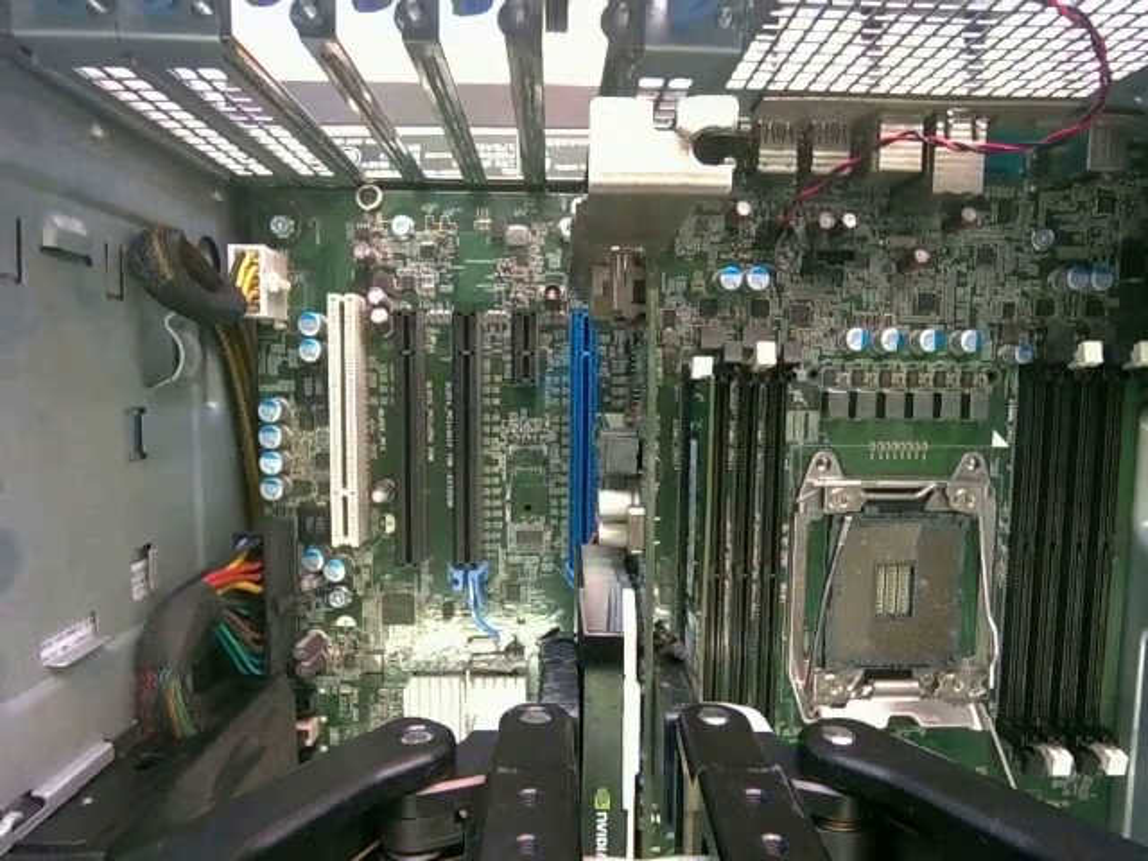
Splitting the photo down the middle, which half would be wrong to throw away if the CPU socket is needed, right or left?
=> right
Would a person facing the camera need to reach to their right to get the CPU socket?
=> no
